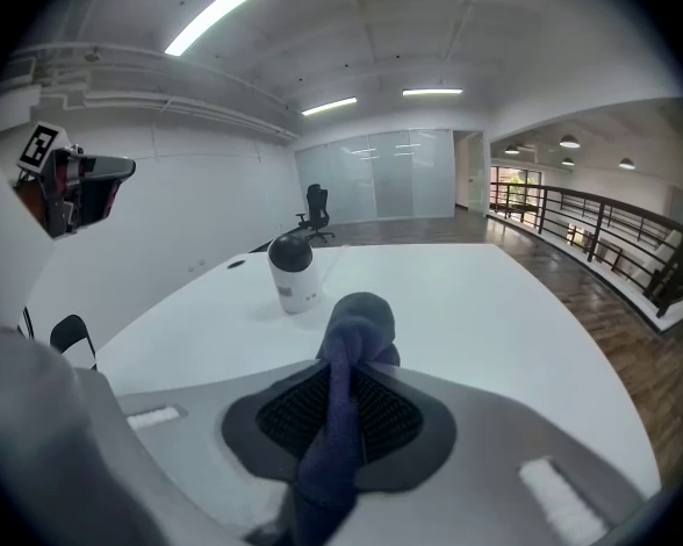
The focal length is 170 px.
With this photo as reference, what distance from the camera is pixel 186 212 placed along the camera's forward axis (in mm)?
1983

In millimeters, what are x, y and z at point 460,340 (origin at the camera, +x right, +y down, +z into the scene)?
(126, 71, 157)

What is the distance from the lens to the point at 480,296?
0.689 ft

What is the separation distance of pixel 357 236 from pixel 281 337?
320.6cm

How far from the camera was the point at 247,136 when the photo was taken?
2823 mm

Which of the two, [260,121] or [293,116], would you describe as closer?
[260,121]

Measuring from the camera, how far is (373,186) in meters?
4.045

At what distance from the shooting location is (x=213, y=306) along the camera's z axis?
0.306 meters

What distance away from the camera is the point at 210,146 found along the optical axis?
214.8 centimetres

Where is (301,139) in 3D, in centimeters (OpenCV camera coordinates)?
(-104.5, -348.0, 391.3)

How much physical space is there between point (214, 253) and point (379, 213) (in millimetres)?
3724

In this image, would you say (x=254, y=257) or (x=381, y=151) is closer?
(x=254, y=257)

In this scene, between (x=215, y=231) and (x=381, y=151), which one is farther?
(x=381, y=151)

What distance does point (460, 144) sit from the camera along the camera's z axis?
3753 mm

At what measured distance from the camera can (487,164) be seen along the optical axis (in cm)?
304.1

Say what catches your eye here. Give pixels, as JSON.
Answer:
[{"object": "cloth", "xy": [340, 438]}]

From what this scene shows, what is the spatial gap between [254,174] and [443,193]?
426.7 cm

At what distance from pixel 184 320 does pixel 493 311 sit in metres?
0.516
